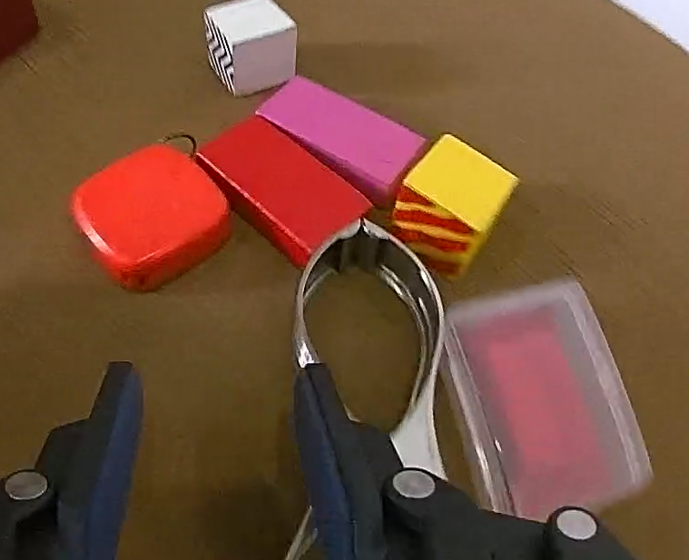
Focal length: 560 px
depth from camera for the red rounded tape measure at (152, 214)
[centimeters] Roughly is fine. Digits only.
17
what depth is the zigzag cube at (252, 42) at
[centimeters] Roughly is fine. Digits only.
21
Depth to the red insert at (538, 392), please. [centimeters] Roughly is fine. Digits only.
18
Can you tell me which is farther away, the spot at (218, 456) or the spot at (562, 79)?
spot at (562, 79)
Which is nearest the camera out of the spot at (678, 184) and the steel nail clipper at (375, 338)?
steel nail clipper at (375, 338)
